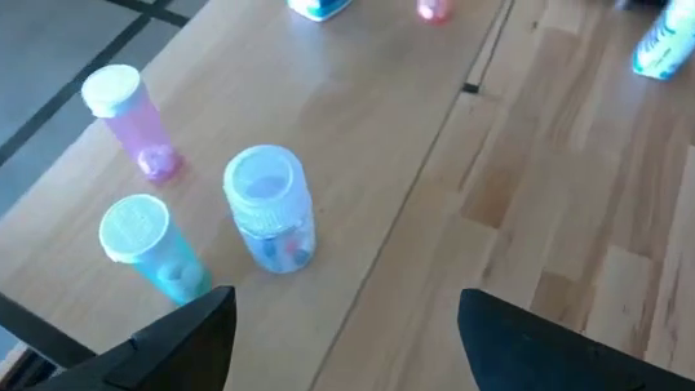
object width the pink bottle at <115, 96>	2.3 centimeters
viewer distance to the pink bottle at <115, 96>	18.3 centimeters
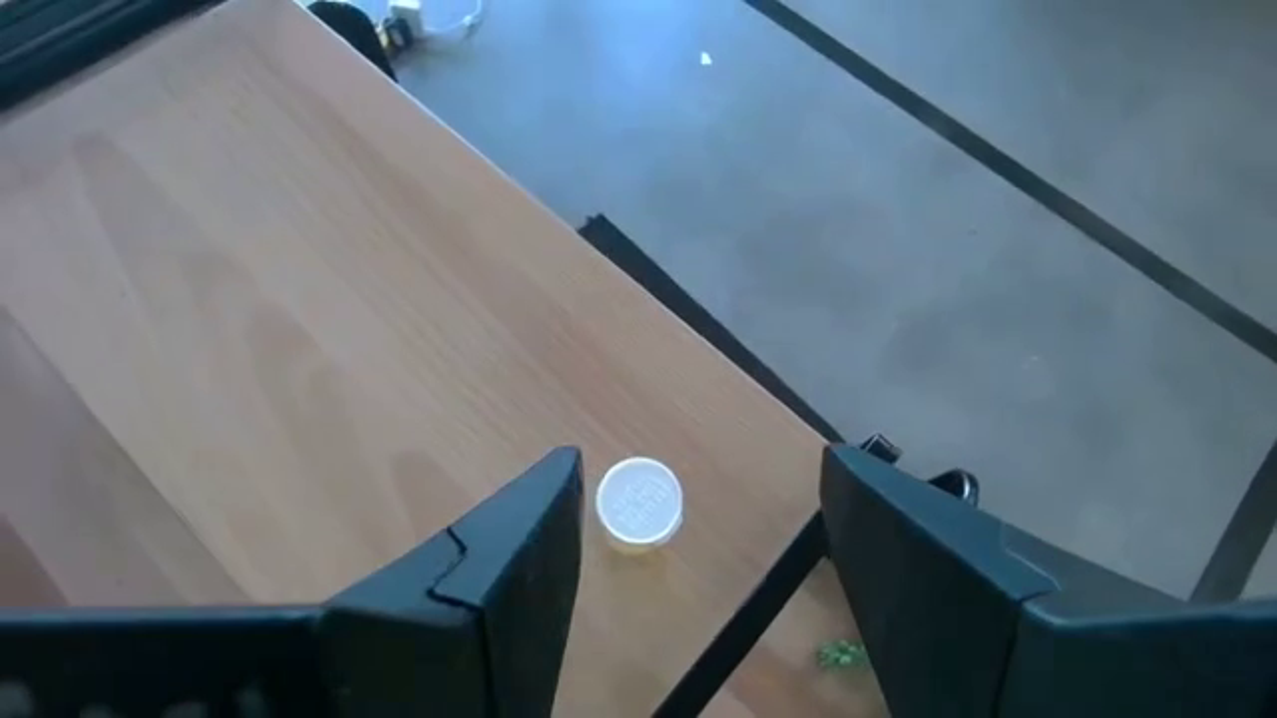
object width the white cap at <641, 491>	2.6 centimeters
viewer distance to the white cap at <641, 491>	19.6 centimeters
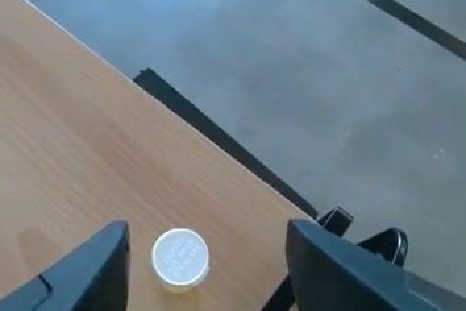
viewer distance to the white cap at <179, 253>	19.6 centimeters
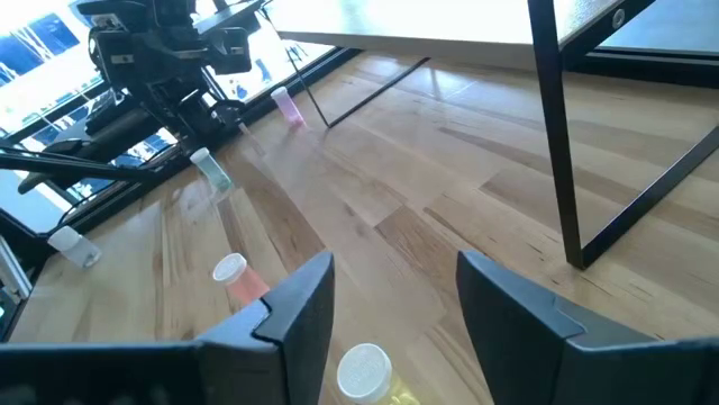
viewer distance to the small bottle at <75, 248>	51.6 centimeters
